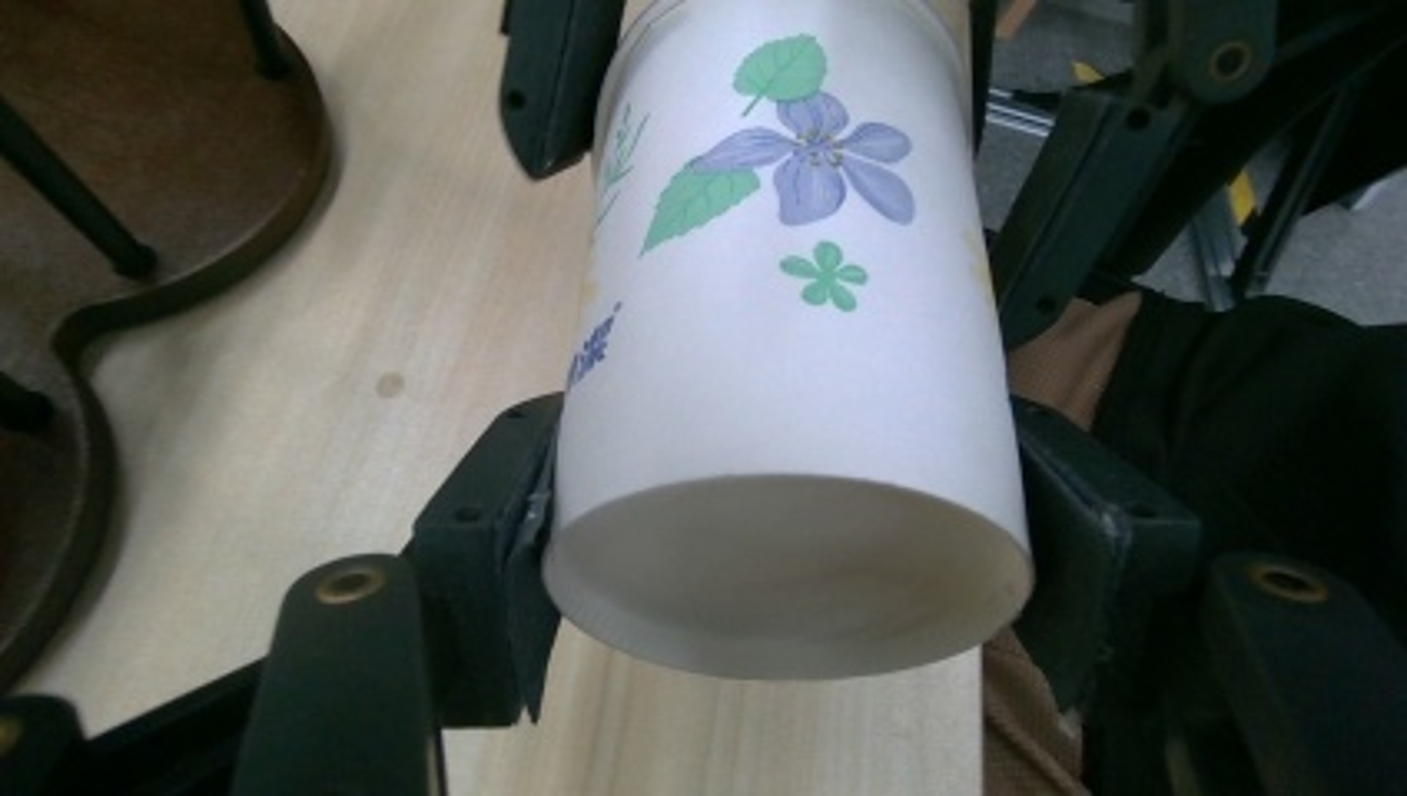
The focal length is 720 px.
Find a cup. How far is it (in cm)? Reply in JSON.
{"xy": [798, 333], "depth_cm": 6.1}
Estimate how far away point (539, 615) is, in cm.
7.6
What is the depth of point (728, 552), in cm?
6.8
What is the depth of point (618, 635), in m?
0.084
